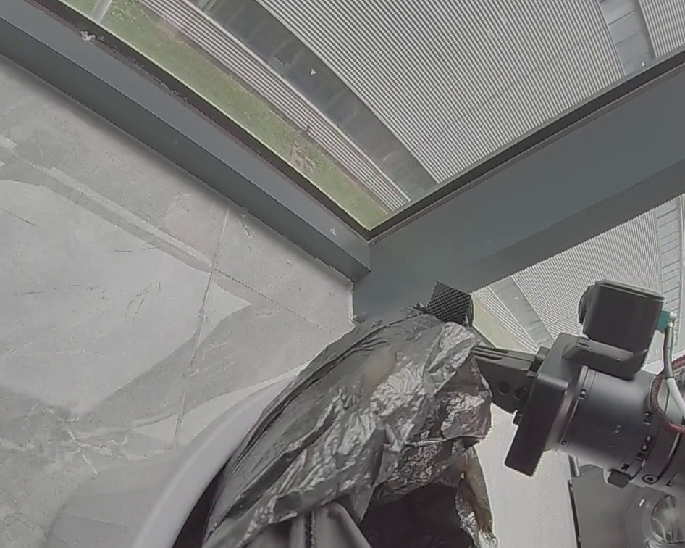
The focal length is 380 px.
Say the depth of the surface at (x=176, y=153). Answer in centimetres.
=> Roughly 45.1 cm
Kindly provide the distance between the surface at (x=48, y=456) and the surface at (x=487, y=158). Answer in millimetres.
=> Roughly 667 mm
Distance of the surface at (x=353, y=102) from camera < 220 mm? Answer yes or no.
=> No
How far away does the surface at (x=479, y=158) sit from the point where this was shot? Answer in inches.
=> Roughly 23.1 in
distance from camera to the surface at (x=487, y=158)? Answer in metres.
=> Roughly 0.577 m
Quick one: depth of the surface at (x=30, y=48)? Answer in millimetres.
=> Roughly 311 mm
